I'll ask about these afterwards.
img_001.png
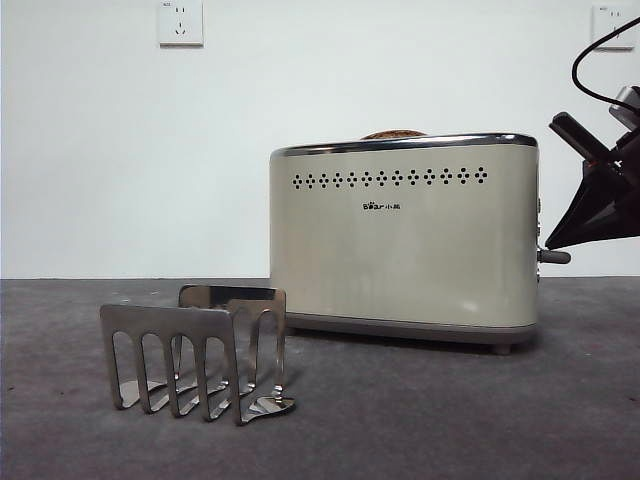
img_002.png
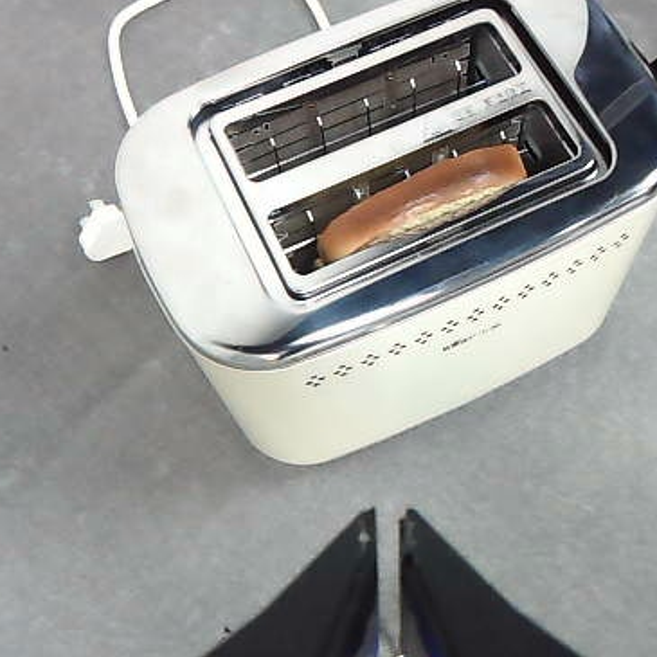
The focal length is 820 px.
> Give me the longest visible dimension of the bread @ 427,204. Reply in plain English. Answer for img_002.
around 10 centimeters
